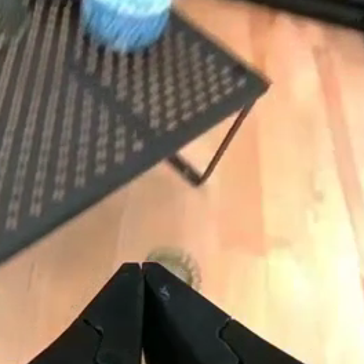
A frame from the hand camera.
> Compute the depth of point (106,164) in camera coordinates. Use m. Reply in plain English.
The camera is separated from point (106,164) by 0.263 m.
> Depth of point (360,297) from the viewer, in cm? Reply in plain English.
The camera sees point (360,297) at a depth of 44.8 cm.
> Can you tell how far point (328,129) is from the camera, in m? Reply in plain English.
In camera coordinates, point (328,129) has a depth of 0.581 m.
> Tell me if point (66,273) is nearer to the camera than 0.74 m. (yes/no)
Yes
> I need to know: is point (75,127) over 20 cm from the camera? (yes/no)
Yes
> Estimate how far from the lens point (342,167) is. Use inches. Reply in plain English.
The camera is separated from point (342,167) by 21.5 in.
